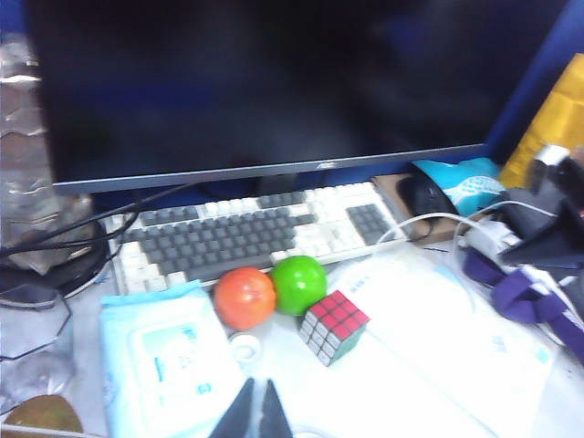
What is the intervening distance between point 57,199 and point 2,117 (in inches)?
4.07

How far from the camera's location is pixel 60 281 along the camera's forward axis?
485 mm

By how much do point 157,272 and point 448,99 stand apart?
1.448 ft

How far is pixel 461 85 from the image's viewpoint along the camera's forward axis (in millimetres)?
552

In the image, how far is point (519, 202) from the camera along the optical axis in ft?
2.349

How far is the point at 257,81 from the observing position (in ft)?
1.326

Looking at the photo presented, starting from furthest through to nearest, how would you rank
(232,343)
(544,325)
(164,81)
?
(544,325)
(232,343)
(164,81)

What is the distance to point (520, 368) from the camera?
574 mm

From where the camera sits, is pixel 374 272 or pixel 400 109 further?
pixel 374 272

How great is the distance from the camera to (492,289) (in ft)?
2.174

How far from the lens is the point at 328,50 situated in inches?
16.42

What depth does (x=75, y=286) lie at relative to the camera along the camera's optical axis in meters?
0.498

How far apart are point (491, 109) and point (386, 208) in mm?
220

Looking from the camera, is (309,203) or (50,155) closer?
(50,155)

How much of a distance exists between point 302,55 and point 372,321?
0.362 m

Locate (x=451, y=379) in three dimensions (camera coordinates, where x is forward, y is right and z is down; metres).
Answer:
(0.537, 0.195, 0.205)

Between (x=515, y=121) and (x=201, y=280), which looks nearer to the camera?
(x=201, y=280)

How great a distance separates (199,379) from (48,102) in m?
0.289

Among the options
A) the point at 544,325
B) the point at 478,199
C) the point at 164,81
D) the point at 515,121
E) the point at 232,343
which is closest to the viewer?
the point at 164,81

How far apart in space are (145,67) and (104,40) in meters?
0.036

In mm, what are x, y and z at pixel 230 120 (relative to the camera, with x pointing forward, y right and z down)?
(421, -71, -101)

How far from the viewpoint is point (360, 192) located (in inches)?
28.45

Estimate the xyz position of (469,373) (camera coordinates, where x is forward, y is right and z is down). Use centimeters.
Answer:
(54.8, 22.3, 20.2)
